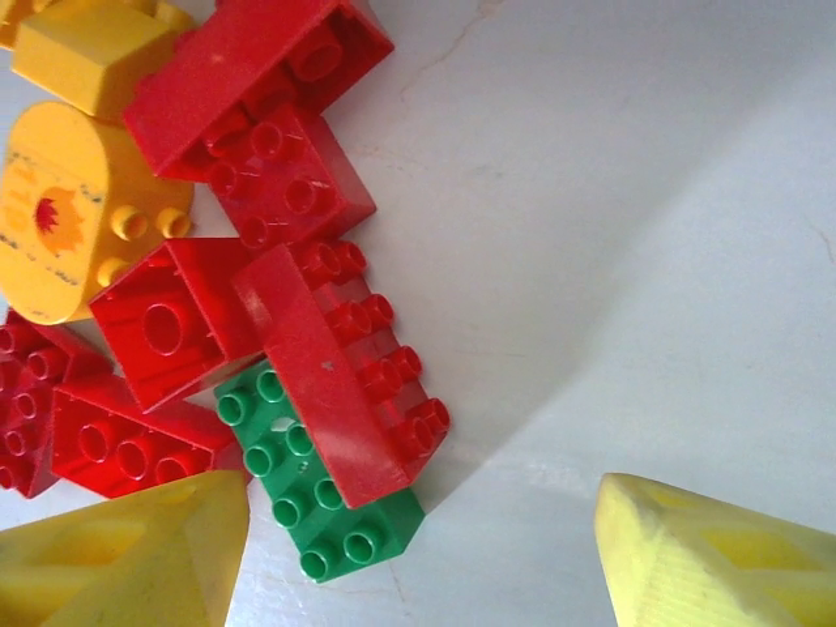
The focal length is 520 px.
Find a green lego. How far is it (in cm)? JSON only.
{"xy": [314, 503], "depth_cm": 14.2}
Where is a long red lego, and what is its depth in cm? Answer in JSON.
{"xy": [346, 379], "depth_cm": 11.8}
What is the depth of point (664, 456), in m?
0.128
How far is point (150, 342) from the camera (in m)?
0.123
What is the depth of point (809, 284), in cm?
11.3
